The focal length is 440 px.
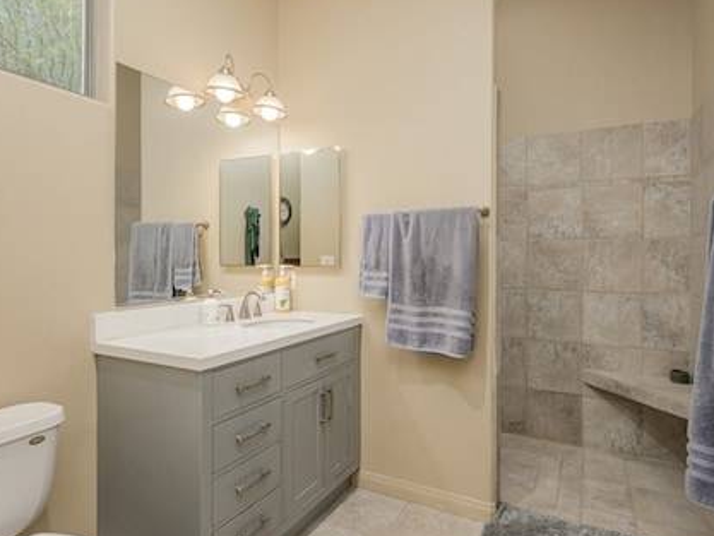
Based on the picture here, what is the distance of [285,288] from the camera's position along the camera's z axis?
2360 mm

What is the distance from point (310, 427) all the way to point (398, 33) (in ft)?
6.24

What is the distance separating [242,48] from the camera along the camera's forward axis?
2.26m

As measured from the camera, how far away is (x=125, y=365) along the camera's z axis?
155 cm

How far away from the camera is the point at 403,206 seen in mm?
2138

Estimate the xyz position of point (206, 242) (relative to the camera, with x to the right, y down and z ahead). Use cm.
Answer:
(-72, -12, 212)

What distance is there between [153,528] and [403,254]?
4.61ft

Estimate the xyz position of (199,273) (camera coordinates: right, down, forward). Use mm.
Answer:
(-736, 23, 2079)

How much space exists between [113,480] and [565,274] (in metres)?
2.60

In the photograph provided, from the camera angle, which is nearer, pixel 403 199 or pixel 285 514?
pixel 285 514

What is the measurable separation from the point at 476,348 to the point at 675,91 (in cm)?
198

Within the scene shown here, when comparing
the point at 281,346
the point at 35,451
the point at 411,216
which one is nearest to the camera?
the point at 35,451

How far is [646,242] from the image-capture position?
2.54 metres

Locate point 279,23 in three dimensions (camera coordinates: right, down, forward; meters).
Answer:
(-0.43, -1.40, 2.50)

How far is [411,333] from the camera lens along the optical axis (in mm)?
2017

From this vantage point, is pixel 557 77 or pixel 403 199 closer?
pixel 403 199

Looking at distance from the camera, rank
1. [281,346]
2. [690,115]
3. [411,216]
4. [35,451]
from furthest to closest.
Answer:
[690,115] → [411,216] → [281,346] → [35,451]

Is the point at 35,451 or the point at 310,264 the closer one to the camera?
the point at 35,451

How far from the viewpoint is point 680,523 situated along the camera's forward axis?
1922mm

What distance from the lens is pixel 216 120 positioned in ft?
7.10

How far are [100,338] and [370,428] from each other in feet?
4.30

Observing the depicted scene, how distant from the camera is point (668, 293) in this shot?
249 centimetres

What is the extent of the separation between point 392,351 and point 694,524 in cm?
153
